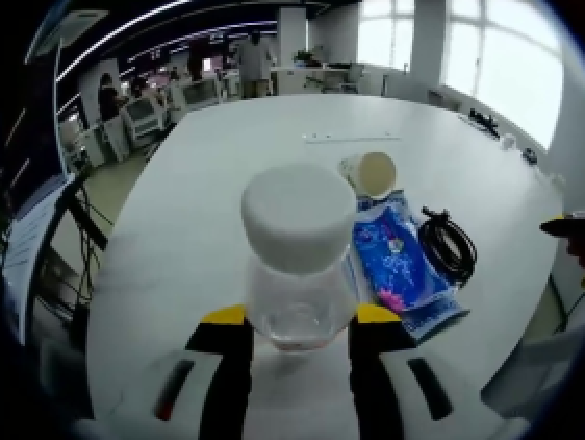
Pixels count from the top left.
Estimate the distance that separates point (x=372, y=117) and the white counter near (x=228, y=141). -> 507 millimetres.
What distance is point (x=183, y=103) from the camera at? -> 1729 millimetres.
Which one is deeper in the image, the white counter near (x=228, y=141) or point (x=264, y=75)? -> Point (x=264, y=75).
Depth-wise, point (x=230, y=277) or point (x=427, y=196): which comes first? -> Point (x=230, y=277).
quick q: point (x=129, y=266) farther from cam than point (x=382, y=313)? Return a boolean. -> True
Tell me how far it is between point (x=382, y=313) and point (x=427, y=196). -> 326 millimetres.
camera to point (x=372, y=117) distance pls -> 625 millimetres.
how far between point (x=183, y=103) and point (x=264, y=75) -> 1152 millimetres.
